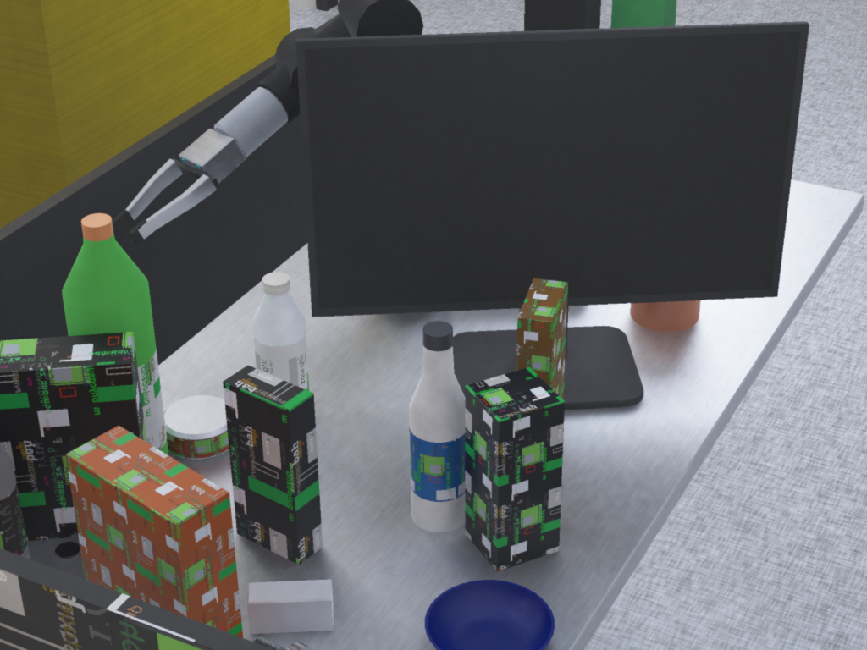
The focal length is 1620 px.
Order the box located at [513, 467] and the surface at [261, 57] by distance to the camera: which is closest?
Answer:
The box located at [513, 467].
What's the camera's distance to the coin located at [68, 549]?
Answer:
1.67 m.
Who is nearer to the camera, the surface at [735, 293] or the surface at [184, 491]?
Answer:
The surface at [184, 491].
Where along the depth axis is the bottle located at [280, 333], counting from the camera?
Answer:
1.80 m.
